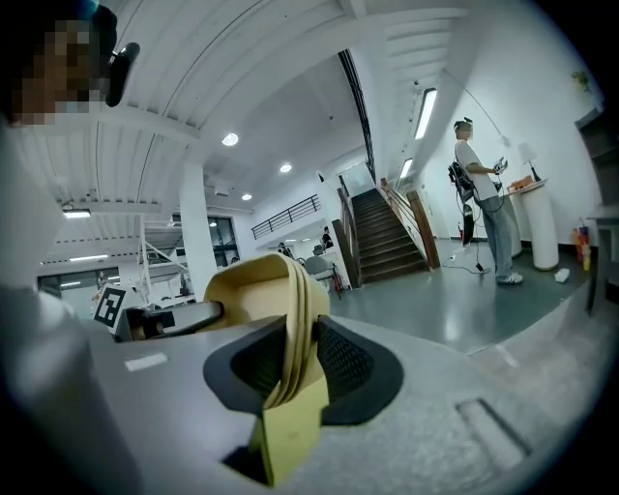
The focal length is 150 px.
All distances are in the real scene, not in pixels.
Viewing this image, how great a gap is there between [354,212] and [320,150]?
11.296ft

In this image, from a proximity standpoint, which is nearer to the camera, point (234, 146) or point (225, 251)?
point (234, 146)

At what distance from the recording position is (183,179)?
1.390m

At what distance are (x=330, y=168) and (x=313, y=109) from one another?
3324mm

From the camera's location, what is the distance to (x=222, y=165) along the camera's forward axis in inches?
211.10

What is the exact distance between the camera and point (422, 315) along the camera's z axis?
1082 mm

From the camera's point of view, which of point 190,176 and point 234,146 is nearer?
point 190,176

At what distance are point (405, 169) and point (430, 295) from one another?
3444 millimetres

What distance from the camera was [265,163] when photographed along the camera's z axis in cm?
603.5

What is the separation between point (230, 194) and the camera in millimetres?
7406

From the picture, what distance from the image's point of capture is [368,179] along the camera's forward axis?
21.522 feet

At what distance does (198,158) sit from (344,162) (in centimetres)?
697.4

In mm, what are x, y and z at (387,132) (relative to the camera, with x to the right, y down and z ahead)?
(1472, -2058, 2108)

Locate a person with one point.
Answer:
(482,202)

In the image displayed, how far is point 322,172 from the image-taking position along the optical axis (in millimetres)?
7344

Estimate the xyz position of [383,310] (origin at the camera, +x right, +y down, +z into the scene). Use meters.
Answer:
(0.859, 0.747, 1.462)

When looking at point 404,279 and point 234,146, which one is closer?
point 404,279

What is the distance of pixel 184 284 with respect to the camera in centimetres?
493.7
